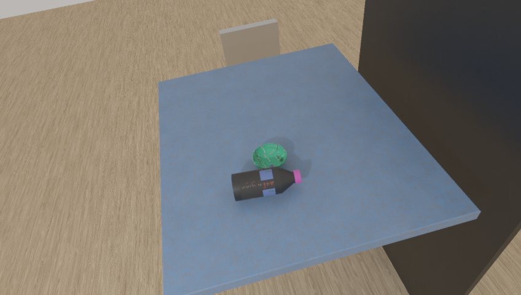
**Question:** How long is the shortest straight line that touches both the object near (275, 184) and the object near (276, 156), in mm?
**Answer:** About 7 millimeters.

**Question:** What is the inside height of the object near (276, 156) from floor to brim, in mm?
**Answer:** About 30 millimeters.

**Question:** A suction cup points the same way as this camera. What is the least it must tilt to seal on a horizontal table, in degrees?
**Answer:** About 46 deg.

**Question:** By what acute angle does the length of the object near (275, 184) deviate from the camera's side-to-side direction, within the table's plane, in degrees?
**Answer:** About 7 deg.

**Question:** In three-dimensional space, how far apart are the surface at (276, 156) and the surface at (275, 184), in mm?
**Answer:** About 130 millimeters.

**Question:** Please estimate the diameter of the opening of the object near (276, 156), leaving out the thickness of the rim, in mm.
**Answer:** About 81 millimeters.

